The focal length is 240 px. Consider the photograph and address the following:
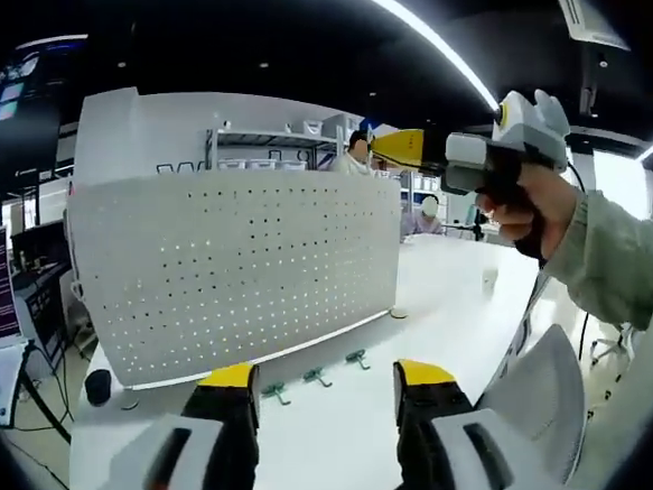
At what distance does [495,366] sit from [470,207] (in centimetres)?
206.1

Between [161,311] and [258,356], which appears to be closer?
[161,311]

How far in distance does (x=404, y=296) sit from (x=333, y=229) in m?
0.413

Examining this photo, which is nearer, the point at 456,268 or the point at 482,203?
the point at 482,203

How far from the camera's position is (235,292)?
382mm

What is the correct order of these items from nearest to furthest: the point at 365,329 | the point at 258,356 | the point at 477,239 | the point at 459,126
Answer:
the point at 258,356, the point at 365,329, the point at 477,239, the point at 459,126

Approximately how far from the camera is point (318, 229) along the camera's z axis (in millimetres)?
463

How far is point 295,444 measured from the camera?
23.7 cm

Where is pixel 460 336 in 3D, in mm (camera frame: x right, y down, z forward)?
(328, 220, 479)

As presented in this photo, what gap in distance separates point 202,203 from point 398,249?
49.3 centimetres

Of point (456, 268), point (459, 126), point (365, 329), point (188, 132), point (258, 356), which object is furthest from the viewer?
point (459, 126)

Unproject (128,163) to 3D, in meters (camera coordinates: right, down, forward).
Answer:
(-2.174, -0.931, 1.813)

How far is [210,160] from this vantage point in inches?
92.14

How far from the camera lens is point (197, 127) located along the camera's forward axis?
2.267 meters

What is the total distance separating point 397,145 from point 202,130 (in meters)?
2.926

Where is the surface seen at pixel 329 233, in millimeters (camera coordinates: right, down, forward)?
(7, -23, 481)

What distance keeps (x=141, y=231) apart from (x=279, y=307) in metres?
0.285

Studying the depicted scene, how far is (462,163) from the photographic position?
5.80 inches

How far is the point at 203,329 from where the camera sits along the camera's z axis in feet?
1.158

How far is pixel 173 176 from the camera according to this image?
29.3 centimetres

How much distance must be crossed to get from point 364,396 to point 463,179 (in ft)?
1.156

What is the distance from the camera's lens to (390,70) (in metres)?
2.451
